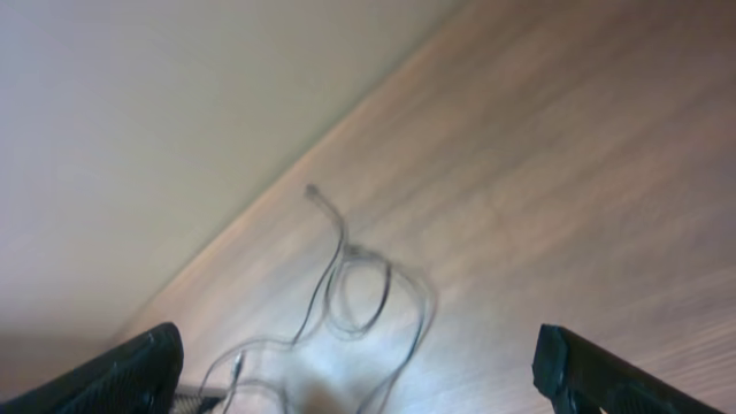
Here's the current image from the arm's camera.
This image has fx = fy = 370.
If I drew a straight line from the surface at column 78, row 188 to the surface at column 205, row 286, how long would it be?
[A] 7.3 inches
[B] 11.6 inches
B
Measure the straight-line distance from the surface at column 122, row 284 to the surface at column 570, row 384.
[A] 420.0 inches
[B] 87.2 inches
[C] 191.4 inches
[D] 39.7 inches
D
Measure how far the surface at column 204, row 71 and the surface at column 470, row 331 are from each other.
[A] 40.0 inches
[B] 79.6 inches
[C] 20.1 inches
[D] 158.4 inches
C
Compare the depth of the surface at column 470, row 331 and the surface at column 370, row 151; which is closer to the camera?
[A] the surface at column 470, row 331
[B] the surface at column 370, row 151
A
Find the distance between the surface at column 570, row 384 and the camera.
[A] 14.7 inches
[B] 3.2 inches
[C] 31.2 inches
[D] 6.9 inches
B
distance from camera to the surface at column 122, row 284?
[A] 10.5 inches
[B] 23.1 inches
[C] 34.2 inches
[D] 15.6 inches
C
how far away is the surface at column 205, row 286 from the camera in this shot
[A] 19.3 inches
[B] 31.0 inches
B
